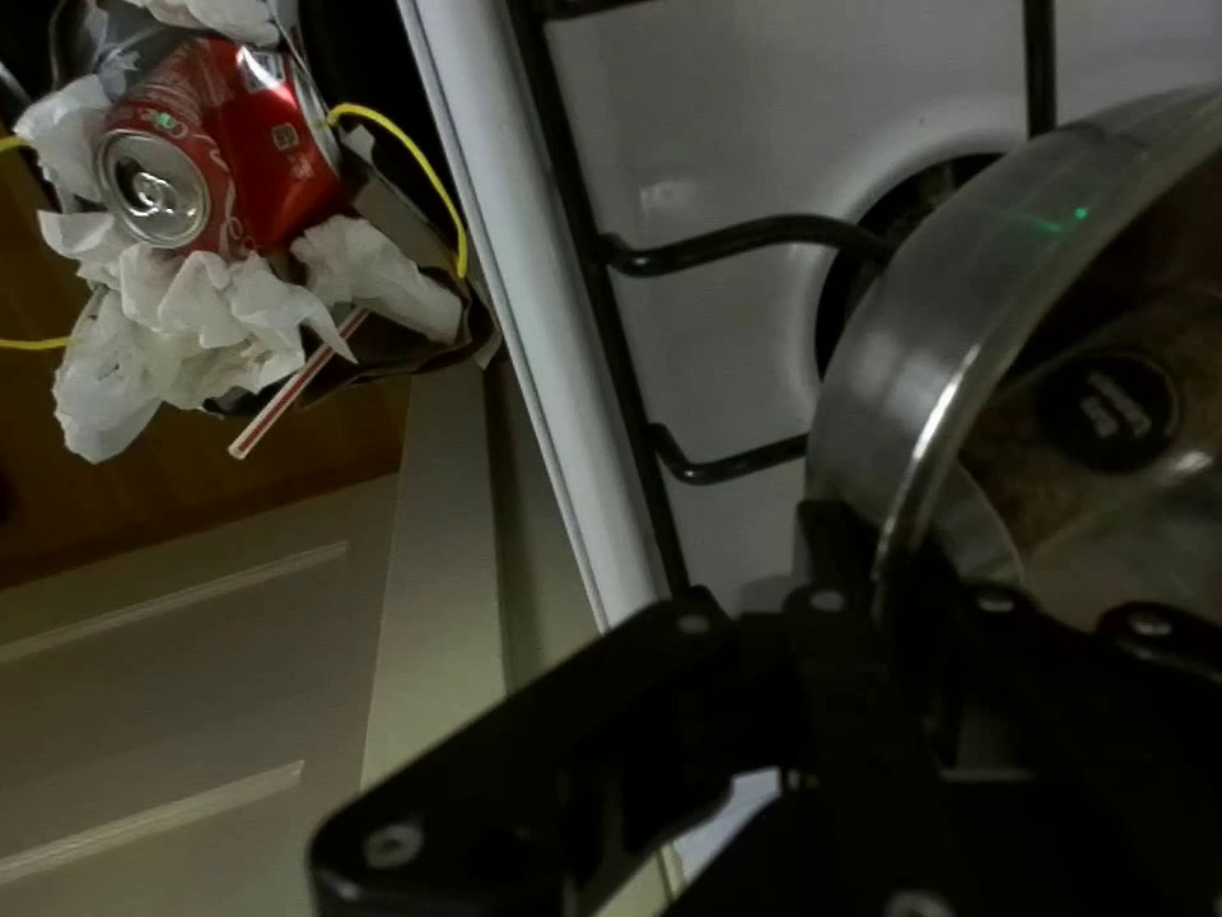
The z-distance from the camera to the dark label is twenty centimetres.
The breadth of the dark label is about three centimetres.
